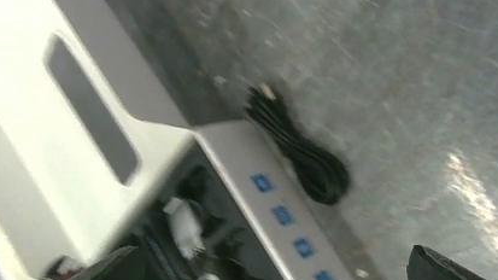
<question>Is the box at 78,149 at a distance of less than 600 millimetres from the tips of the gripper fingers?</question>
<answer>yes</answer>
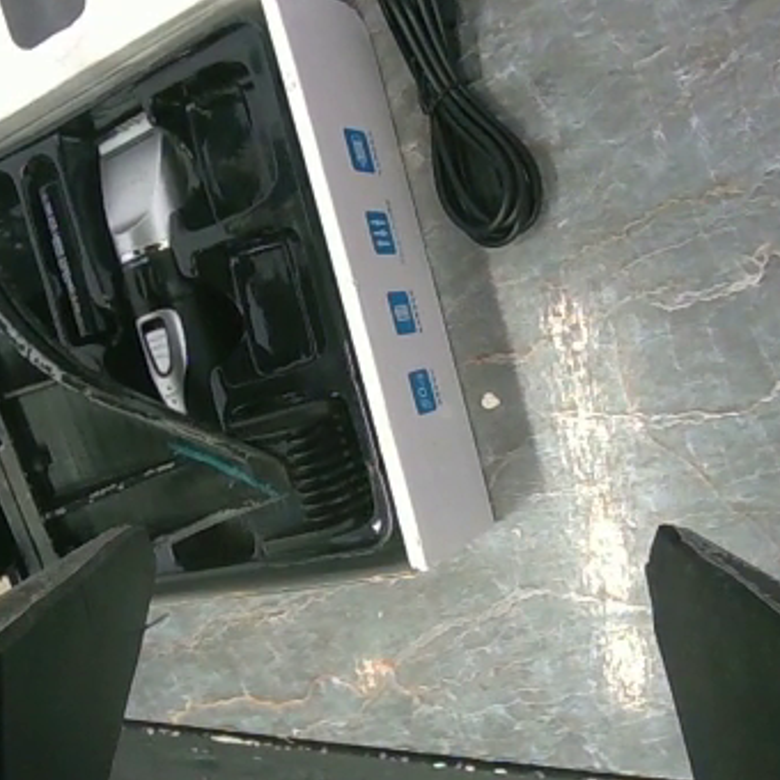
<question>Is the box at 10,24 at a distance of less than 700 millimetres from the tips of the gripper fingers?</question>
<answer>yes</answer>
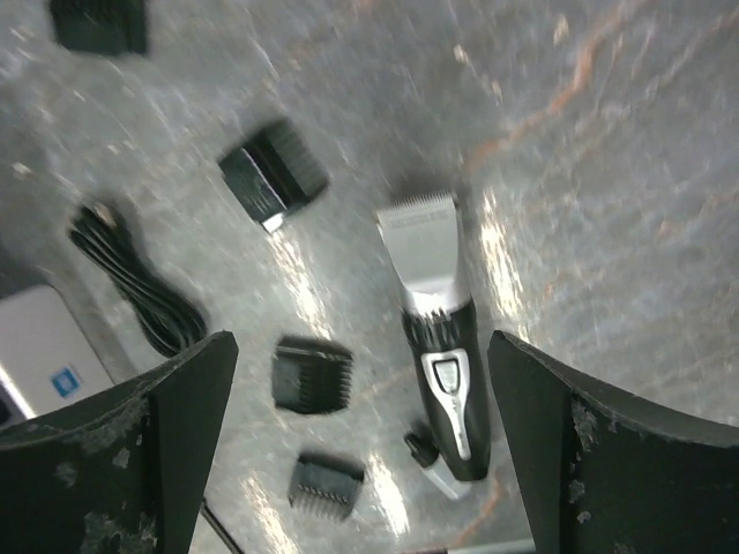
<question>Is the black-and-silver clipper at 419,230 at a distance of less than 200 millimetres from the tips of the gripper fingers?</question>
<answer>yes</answer>
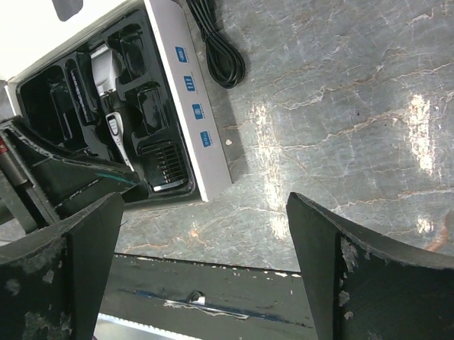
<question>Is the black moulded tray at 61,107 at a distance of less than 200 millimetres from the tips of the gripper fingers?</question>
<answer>no</answer>
